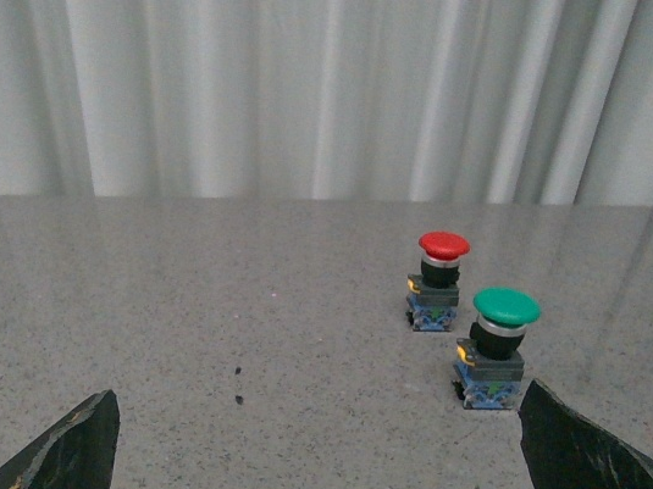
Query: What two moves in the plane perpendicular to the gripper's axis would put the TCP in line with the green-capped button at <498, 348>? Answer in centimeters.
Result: Right: 13.3 cm, then down: 10.5 cm
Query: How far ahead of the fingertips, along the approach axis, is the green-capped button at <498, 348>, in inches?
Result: ~6.5 in
